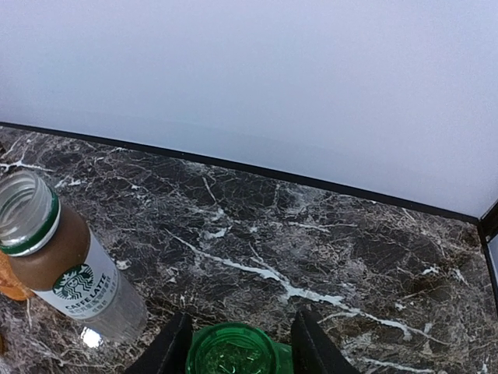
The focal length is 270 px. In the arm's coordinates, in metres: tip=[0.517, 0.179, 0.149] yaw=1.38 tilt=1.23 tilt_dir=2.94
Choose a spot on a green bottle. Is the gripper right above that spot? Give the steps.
Green bottle: pixel (226, 348)
Spot straight below the gripper: (236, 365)
Offset right in the image ≈ -0.006 m
Offset up in the image ≈ -0.012 m (measured in the arm's xy plane; from this camera angle, the point appears above the landing spot)
Image right, in the arm's axes = (cos(yaw), sin(yaw)) = (cos(1.38), sin(1.38)) = (0.190, 0.982)
Image up, in the arm's axes = (-sin(yaw), cos(yaw)) = (-0.982, 0.190)
Move = offset right × image right + offset up × image up = -0.006 × (0.190, 0.982) + (-0.012) × (-0.982, 0.190) = (0.011, -0.008) m
New position = tip + move = (0.517, 0.179) + (0.011, -0.008) = (0.528, 0.171) m
Distance to move = √(0.011² + (-0.008)²) = 0.014 m
Lined up (within 0.02 m)? 0.014 < 0.02, so yes
